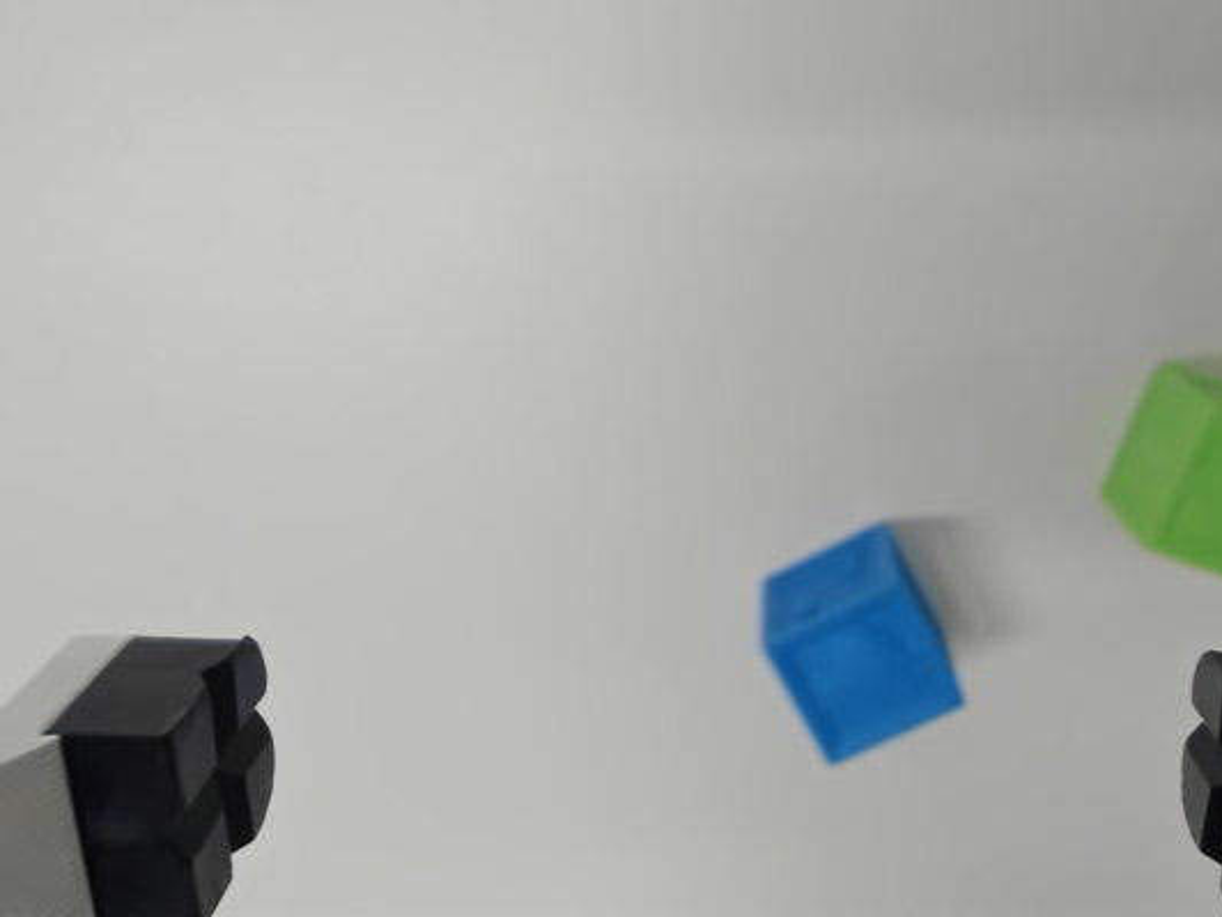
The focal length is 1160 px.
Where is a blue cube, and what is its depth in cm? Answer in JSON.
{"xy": [855, 640], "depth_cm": 40.4}
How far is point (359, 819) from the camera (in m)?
0.48
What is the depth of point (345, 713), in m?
0.47
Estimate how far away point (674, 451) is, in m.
0.44
